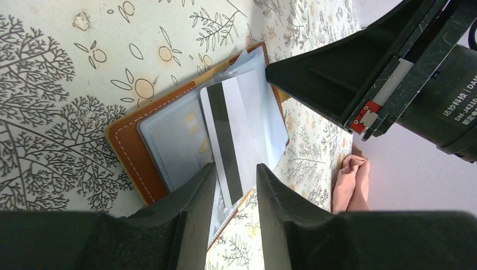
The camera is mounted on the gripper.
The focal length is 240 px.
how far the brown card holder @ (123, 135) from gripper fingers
6.8 centimeters.
